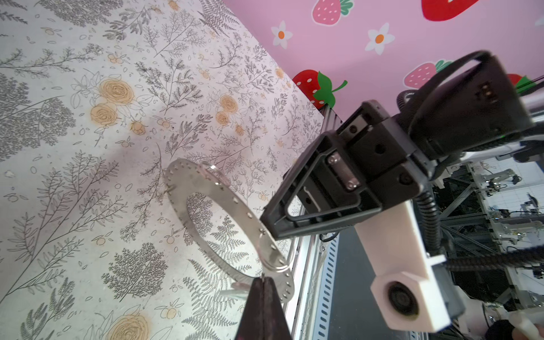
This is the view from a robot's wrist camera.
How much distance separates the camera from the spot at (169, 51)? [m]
0.34m
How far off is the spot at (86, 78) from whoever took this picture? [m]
0.25m
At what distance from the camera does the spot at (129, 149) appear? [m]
0.26m
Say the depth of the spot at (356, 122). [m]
0.14m
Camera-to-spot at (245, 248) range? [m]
0.32m
